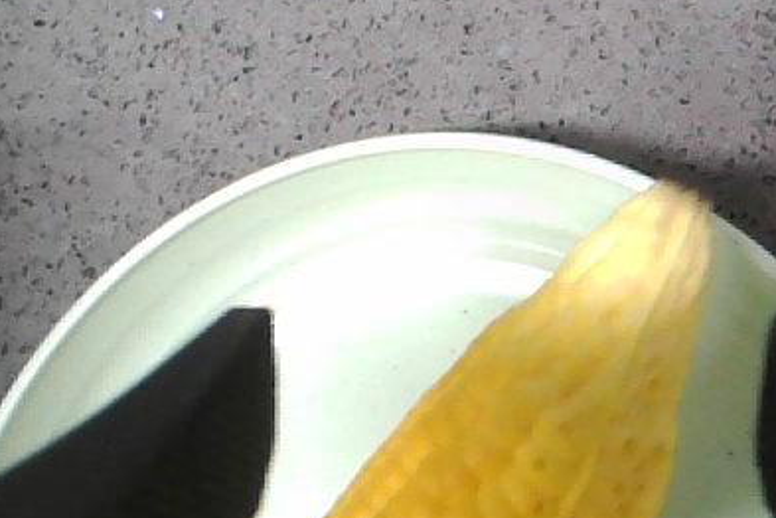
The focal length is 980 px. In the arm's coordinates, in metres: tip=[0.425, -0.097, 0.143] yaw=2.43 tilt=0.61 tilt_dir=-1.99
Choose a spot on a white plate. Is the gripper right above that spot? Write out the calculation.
White plate: at (384, 246)
Where the gripper would land: (555, 379)
Error right in the picture ≈ -0.041 m
Error up in the picture ≈ 0.023 m
Picture right, in the arm's axes = (cos(yaw), sin(yaw)) = (cos(2.43), sin(2.43)) = (-0.757, 0.653)
Picture up, in the arm's axes = (-sin(yaw), cos(yaw)) = (-0.653, -0.757)
Move = error right · picture right + error up · picture up = -0.041 · (-0.757, 0.653) + 0.023 · (-0.653, -0.757) = (0.016, -0.044) m
Target = tip + move = (0.425, -0.097) + (0.016, -0.044) = (0.441, -0.141) m
Distance to move = √(0.016² + (-0.044)²) = 0.047 m
Lined up (within 0.02 m)? 0.047 ≥ 0.02, so no
